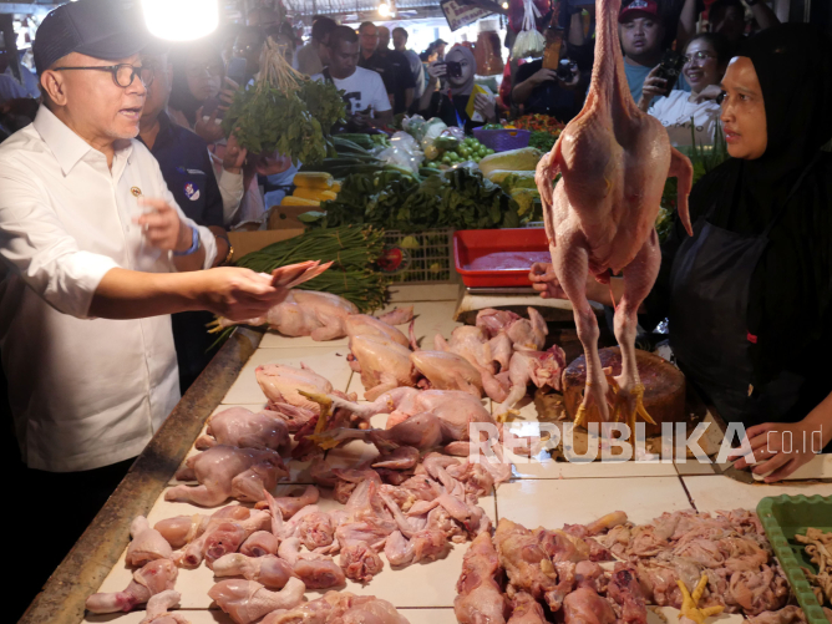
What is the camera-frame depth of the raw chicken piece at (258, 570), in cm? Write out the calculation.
Edges: (216, 559), (292, 575)
Physical size across the view ≈ 23.1 cm
Apparent size = sqrt((292 - 216)^2 + (575 - 559)^2) = 78 px
Focal length ≈ 690 px
Depth = focal length * physical size / apparent size = 690 * 23.1 / 78 = 204.3 cm
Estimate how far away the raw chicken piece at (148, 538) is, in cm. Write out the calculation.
Edges: (139, 515), (139, 567)
Physical size across the view ≈ 16.1 cm
Apparent size = 567 - 515 = 52 px
Depth = focal length * physical size / apparent size = 690 * 16.1 / 52 = 213.6 cm
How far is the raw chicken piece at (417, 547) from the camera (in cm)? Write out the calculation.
Edges: (384, 551), (447, 539)
Physical size across the view ≈ 19.8 cm
Apparent size = sqrt((447 - 384)^2 + (551 - 539)^2) = 64 px
Depth = focal length * physical size / apparent size = 690 * 19.8 / 64 = 213.5 cm
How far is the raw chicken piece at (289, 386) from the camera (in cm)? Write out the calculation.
Edges: (255, 375), (332, 390)
Physical size across the view ≈ 34.5 cm
Apparent size = sqrt((332 - 255)^2 + (390 - 375)^2) = 78 px
Depth = focal length * physical size / apparent size = 690 * 34.5 / 78 = 305.2 cm
